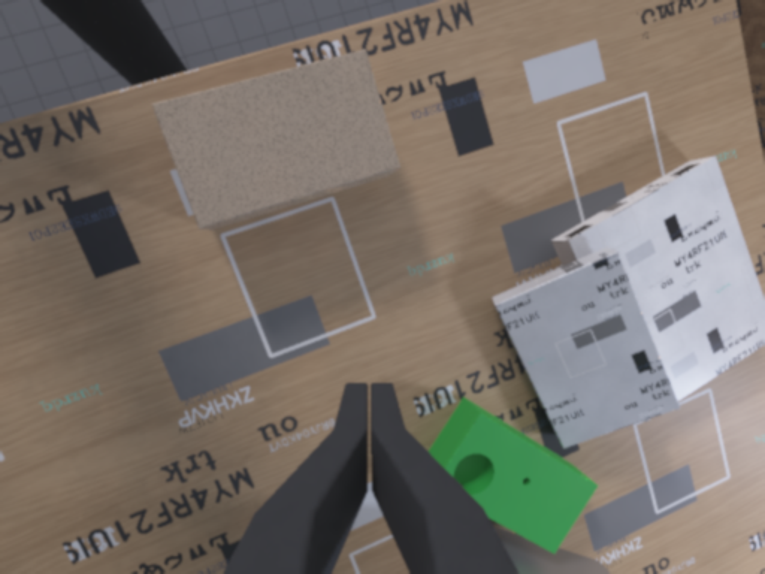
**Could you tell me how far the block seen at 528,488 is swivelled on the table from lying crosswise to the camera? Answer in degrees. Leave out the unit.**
34

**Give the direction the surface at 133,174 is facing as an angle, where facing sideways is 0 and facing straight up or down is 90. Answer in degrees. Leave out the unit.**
90

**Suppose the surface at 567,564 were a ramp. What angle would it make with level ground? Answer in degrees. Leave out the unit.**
90

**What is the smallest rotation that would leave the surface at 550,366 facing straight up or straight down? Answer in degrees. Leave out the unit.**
20

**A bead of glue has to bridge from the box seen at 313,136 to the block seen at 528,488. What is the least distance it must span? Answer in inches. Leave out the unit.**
5.6

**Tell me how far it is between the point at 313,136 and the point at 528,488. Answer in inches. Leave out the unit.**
9.1

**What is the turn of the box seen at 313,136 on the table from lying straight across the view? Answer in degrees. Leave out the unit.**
18

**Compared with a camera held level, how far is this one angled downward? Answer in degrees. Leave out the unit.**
77

